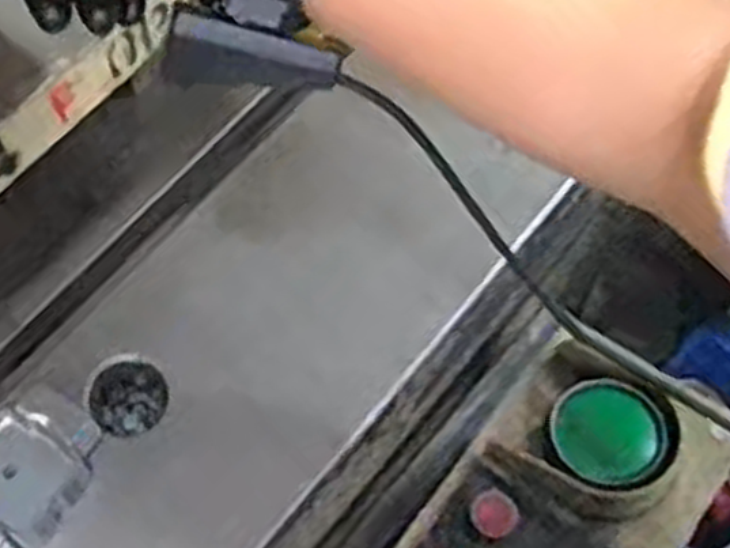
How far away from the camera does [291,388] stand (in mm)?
629

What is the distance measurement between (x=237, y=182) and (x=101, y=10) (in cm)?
24.0

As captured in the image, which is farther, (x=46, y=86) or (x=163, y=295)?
(x=163, y=295)

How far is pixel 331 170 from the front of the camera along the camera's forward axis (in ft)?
2.185

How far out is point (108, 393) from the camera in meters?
0.651

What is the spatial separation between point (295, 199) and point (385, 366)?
0.384 ft

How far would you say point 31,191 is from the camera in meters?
0.660

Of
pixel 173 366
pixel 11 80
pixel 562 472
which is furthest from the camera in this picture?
pixel 562 472

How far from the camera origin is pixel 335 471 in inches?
24.25

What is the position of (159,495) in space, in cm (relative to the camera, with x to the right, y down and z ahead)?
(-11.2, 12.0, 59.3)

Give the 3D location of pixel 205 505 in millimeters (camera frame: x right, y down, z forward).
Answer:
(-88, 126, 598)

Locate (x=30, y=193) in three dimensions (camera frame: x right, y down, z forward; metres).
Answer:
(-0.209, -0.050, 0.660)

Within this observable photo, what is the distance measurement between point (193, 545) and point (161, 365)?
0.103 metres

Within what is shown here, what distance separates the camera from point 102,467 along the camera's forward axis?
584 millimetres

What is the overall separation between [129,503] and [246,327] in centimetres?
12.3

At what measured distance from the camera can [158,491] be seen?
0.593 m

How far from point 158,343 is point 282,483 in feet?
0.355

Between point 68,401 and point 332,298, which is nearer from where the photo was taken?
point 68,401

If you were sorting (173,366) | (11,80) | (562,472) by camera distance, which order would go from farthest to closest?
1. (562,472)
2. (173,366)
3. (11,80)

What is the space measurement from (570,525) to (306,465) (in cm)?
20.4

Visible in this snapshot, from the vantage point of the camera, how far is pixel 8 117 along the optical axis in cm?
54.7

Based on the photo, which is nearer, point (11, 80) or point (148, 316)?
point (11, 80)

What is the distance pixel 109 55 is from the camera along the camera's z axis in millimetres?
583
